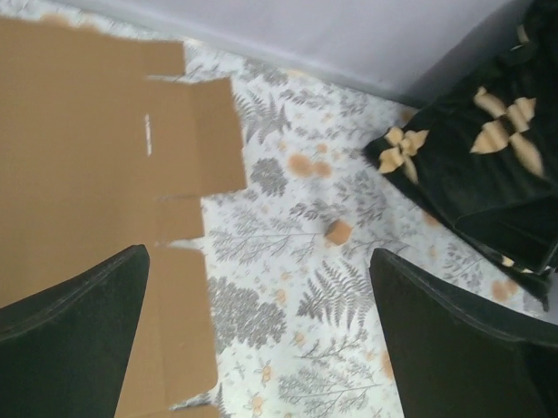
How far the fingers are from the cardboard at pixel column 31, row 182 (centimetres)?
38.9 centimeters

